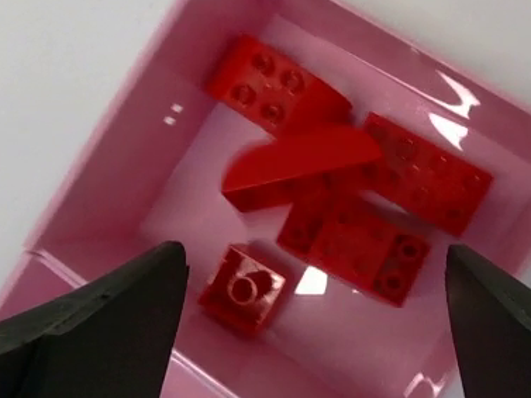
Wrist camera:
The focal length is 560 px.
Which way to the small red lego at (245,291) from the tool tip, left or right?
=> Left, as far as I can tell.
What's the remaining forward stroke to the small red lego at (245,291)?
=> Around 4.7 cm forward.
